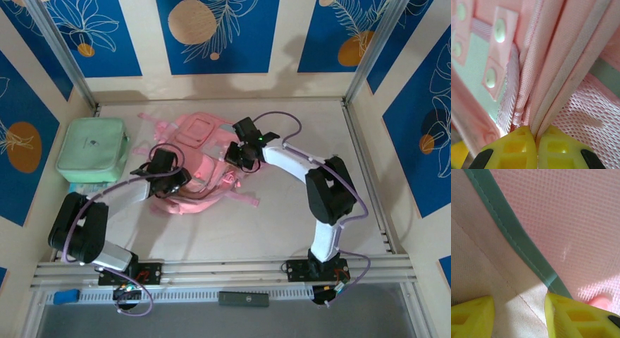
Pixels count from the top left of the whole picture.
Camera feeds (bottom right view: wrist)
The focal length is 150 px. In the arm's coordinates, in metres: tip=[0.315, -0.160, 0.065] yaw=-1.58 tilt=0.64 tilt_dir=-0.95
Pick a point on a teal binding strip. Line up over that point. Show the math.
Teal binding strip: at (507, 226)
Spot straight below the gripper: (518, 300)
Gap right in the picture ≈ -0.008 m
Gap up in the picture ≈ 0.046 m
Picture right, in the arm's axes = (cos(yaw), sin(yaw)) = (cos(-1.58), sin(-1.58)) = (-0.009, -1.000)
Picture up, in the arm's axes = (-sin(yaw), cos(yaw)) = (1.000, -0.009)
Move = gap right × picture right + gap up × picture up = -0.008 × (-0.009, -1.000) + 0.046 × (1.000, -0.009) = (0.046, 0.008) m
Goal = tip + move = (0.315, -0.160) + (0.046, 0.008) = (0.361, -0.152) m
Length of the move = √(0.046² + 0.008²) = 0.047 m
Already lined up (within 0.02 m)? 0.047 ≥ 0.02, so no
